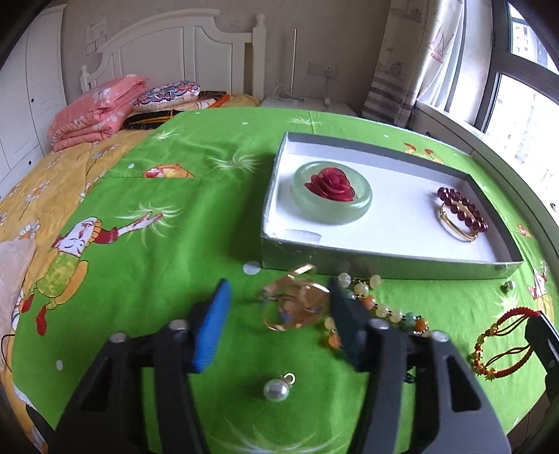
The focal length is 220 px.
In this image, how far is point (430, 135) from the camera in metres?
0.632

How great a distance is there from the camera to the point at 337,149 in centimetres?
24.8

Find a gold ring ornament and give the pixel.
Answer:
[297,307]

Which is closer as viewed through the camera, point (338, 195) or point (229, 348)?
point (229, 348)

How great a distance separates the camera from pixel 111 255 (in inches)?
5.79

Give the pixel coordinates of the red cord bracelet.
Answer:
[503,342]

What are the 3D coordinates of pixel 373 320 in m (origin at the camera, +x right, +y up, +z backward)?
(0.038, -0.036, -0.076)

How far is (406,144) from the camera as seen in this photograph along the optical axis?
350 millimetres

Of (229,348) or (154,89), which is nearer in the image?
(229,348)

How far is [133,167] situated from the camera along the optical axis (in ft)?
0.791

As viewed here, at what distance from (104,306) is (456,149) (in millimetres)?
744

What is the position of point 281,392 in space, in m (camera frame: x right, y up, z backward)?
(0.002, -0.083, -0.088)

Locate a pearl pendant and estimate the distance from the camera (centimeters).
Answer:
[276,389], 8.8 centimeters

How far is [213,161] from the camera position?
0.809ft

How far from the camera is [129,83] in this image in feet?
2.818

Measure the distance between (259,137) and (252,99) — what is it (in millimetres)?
999

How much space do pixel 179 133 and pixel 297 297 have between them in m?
0.340

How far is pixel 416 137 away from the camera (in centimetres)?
39.4

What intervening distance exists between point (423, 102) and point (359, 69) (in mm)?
572

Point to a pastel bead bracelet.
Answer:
[381,309]
